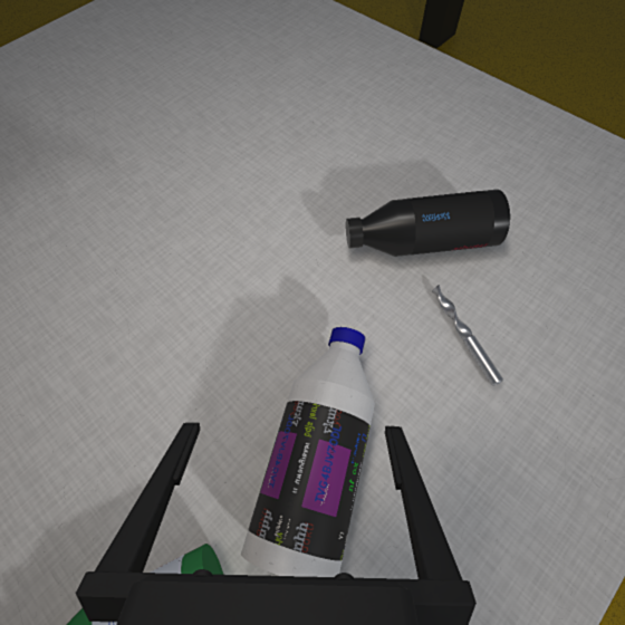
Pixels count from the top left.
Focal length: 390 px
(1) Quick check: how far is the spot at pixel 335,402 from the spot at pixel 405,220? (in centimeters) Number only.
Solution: 18.7
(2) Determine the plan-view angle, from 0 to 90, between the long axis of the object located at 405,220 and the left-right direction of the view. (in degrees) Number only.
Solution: 6
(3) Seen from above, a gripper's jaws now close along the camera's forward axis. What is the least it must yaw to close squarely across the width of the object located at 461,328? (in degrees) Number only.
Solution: 67
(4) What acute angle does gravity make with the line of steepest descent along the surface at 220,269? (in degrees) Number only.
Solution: 90
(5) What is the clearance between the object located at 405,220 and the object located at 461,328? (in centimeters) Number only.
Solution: 3.4
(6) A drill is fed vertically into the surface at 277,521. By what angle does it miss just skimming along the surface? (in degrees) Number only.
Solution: 68
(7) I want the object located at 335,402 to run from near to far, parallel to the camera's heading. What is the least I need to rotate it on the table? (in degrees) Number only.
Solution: 20
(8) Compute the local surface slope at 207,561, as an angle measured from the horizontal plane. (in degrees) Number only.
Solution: 89
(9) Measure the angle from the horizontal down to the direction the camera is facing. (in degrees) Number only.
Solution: 64
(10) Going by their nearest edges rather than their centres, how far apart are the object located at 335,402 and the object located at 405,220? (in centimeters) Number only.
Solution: 9.5
